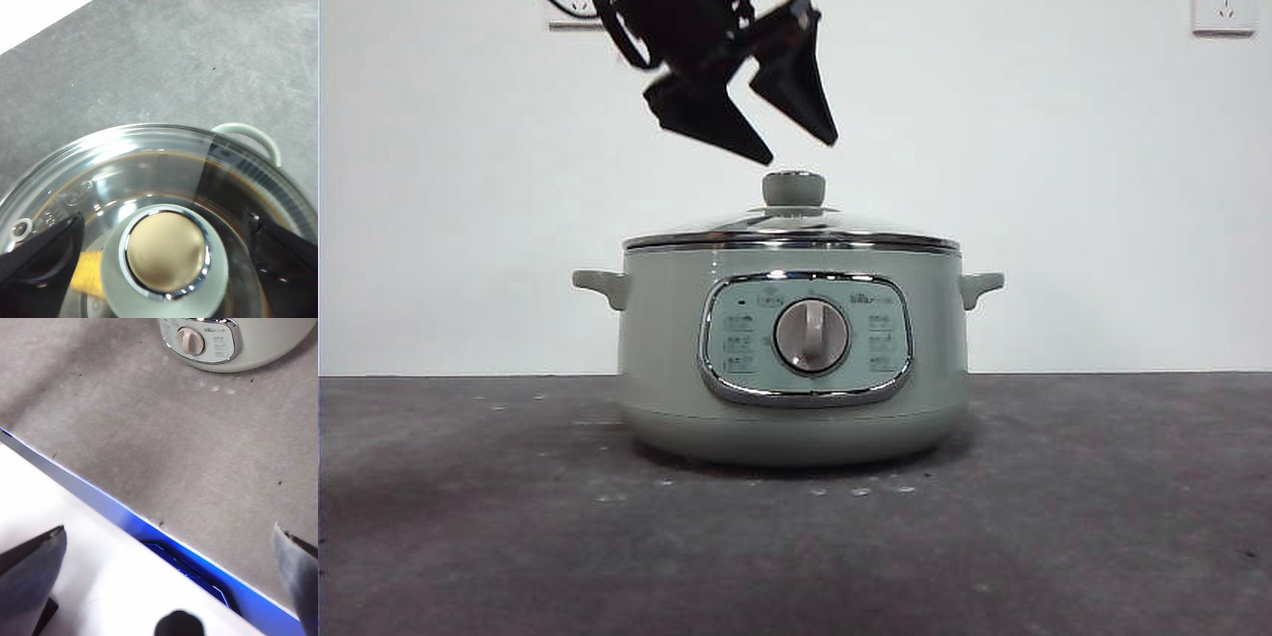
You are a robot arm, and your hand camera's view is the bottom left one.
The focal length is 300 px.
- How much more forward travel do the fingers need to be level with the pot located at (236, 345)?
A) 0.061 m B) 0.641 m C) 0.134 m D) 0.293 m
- D)
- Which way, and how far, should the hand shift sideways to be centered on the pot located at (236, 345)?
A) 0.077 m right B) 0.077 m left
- A)
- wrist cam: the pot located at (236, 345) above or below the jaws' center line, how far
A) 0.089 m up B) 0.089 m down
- A)
